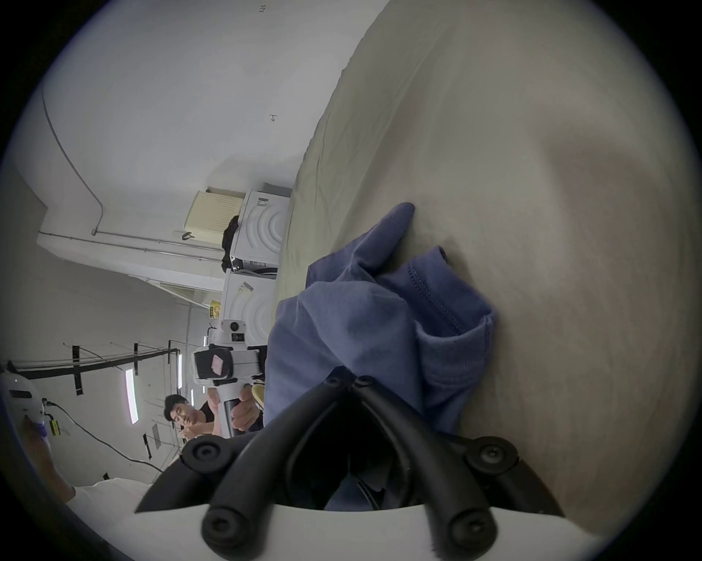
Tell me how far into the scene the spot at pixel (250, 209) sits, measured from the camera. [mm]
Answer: approx. 1332 mm
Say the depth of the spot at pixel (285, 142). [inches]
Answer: approx. 43.2 in
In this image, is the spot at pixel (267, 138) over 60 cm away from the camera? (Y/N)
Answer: Y
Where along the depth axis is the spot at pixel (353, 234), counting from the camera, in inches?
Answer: approx. 7.5 in
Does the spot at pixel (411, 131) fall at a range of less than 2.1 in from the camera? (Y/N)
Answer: N
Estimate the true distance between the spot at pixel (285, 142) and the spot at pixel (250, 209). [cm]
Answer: approx. 53.6 cm
